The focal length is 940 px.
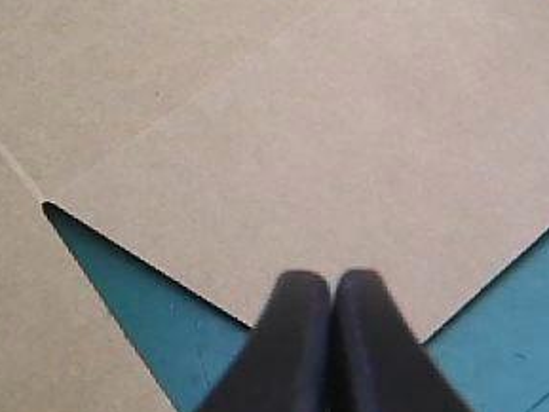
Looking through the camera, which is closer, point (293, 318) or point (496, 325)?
point (293, 318)

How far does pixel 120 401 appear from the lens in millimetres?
246

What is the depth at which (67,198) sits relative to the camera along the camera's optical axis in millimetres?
271

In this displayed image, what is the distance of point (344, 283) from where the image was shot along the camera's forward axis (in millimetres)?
116

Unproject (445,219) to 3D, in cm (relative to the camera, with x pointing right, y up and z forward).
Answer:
(4.8, -0.4, 26.6)

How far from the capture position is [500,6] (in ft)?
0.982

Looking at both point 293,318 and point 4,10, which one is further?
point 4,10

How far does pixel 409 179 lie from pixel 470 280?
1.34 inches

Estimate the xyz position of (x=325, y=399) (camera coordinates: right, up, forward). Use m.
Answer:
(0.005, -0.020, 0.100)

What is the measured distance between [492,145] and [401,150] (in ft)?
0.090

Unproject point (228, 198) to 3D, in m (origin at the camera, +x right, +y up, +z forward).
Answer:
(-0.013, 0.002, 0.270)

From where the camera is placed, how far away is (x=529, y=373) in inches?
9.72

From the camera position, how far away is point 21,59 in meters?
0.293

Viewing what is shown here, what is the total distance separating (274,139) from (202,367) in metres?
0.070

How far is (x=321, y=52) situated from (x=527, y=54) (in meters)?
0.065

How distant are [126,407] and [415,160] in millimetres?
104

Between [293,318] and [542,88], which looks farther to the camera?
[542,88]

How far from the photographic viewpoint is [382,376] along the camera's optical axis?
93 millimetres

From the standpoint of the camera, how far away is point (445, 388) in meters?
0.092

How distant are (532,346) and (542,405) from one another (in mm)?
15

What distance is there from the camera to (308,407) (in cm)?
8.9
